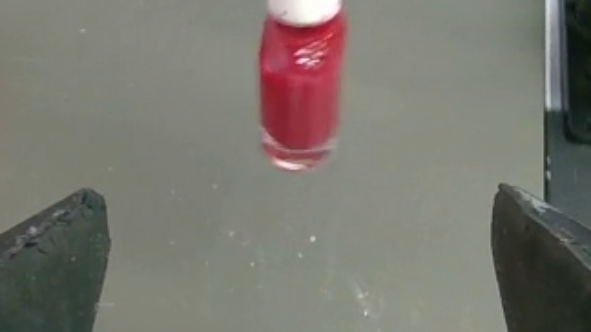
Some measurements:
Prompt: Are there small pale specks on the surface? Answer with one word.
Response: Yes

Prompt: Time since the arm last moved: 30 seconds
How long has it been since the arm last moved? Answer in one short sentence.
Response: It has been 30 seconds since the arm last moved.

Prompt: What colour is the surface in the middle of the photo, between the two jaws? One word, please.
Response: Grey

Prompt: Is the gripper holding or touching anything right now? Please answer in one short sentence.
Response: No, the gripper's jaws are open and not holding anything.

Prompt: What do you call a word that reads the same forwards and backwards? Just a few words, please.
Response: A palindrome

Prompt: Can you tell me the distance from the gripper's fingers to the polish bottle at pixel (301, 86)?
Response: Around 1.1 inches

